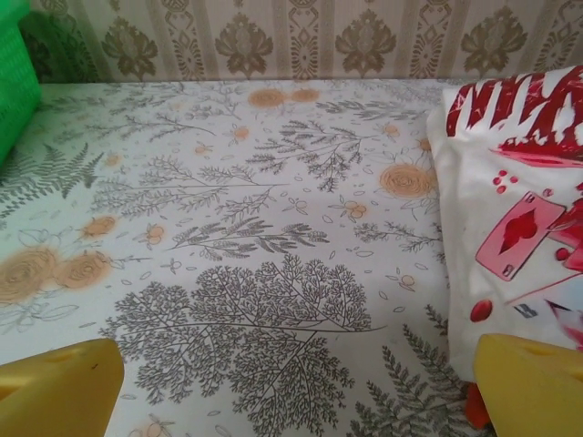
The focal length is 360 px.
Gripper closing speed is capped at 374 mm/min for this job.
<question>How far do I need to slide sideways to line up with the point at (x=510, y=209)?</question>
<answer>Right 0.110 m</answer>
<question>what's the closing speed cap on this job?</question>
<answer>The gripper closing speed is capped at 374 mm/min.</answer>
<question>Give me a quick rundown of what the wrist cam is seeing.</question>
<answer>The view is of a pale surface printed with grey leafy sprigs and peach flowers, with patterned wallpaper behind it. A white item with red and pink playing-card graphics sits on the right, and something bright green pokes in at the upper left. Yellow gripper fingers show in both bottom corners.</answer>
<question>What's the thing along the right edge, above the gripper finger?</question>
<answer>White fabric-like item with red card graphics</answer>
